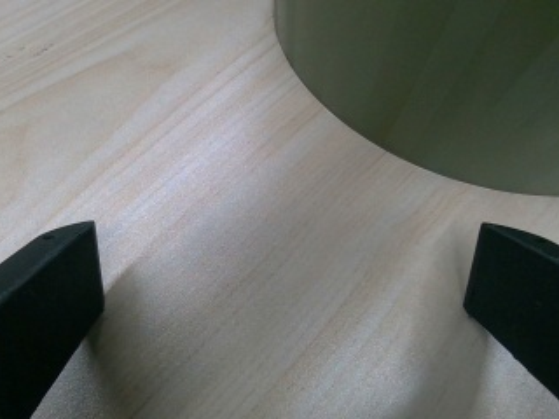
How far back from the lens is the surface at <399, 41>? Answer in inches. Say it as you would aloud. Four inches.
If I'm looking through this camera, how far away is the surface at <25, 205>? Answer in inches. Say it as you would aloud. Four inches.
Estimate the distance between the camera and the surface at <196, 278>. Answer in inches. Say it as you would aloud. Four inches.
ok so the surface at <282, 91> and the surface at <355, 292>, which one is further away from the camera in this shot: The surface at <282, 91>.
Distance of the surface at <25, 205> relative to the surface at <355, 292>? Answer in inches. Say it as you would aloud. Four inches.
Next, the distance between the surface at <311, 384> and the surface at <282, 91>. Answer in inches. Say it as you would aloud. Four inches.
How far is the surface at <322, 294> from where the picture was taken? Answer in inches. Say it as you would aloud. Four inches.
